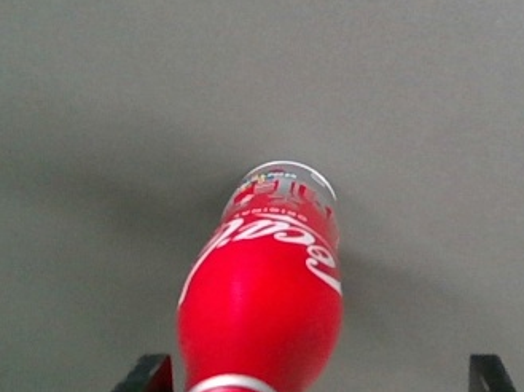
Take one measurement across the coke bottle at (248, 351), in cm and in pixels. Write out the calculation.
Actual size ≈ 3.7 cm
Endpoints: (179, 329), (317, 374)
Apparent size = √((317 - 179)² + (374 - 329)²) = 145 px
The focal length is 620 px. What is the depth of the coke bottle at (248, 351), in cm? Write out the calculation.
Depth = focal length × actual size / apparent size = 620 × 3.7 / 145 = 15.8 cm
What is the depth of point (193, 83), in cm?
27.5
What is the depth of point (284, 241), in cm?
17.9
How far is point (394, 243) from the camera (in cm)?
29.8
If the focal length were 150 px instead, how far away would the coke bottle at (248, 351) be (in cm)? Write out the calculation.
Depth = focal length × actual size / apparent size = 150 × 3.7 / 145 = 3.8 cm
